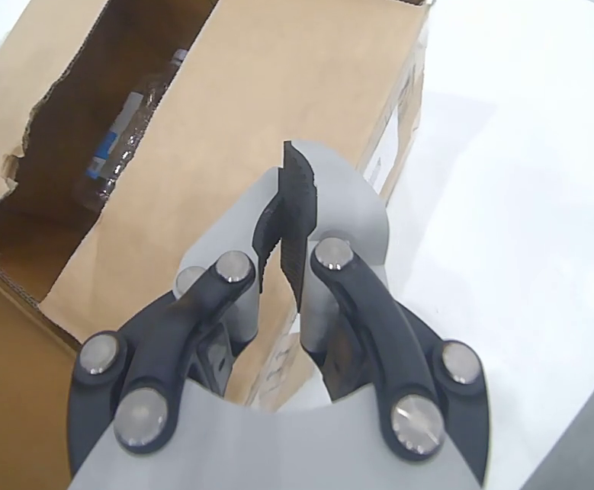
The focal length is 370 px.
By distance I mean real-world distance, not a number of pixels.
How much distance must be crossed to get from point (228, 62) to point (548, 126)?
0.264 meters

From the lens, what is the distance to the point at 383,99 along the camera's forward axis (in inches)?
6.68

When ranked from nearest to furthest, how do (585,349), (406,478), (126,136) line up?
(406,478) < (585,349) < (126,136)

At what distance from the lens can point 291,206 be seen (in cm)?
10.8

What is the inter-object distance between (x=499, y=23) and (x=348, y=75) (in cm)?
23.5

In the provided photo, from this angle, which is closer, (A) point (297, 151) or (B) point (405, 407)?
(B) point (405, 407)

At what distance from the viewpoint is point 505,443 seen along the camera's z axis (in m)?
0.278

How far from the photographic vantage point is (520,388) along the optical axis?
280 millimetres

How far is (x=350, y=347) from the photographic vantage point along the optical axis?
8.0cm

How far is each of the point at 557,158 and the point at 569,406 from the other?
7.08 inches

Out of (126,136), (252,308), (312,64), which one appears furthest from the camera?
(126,136)

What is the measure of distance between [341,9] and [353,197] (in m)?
0.150

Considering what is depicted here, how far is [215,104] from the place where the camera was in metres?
0.199

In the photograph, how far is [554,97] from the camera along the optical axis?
287 millimetres

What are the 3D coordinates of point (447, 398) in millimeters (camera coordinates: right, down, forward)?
(26, 27, 71)

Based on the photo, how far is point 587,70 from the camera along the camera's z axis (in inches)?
11.06

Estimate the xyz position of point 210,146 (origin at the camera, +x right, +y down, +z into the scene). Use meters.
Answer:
(-0.050, -0.053, 0.196)

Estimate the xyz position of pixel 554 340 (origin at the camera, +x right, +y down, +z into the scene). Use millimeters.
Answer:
(183, 69, 276)

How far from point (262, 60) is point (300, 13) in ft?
0.120

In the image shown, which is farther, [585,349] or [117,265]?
[585,349]

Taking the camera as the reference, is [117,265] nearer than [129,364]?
No

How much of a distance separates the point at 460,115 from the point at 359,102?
17.9cm

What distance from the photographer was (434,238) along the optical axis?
1.004 feet
